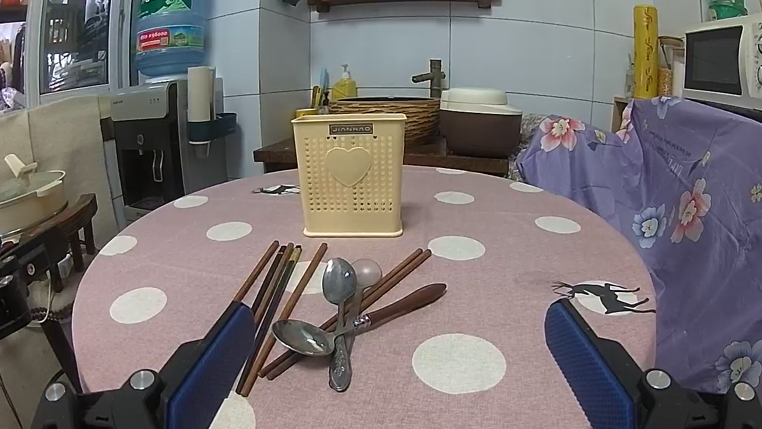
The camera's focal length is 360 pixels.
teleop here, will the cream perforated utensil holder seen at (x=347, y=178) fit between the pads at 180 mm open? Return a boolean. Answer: true
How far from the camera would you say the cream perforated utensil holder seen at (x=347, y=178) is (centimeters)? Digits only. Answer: 45.1
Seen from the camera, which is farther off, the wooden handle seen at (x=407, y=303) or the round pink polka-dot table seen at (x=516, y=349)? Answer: wooden handle
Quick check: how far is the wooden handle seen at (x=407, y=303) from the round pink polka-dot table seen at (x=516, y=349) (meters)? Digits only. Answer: 0.107
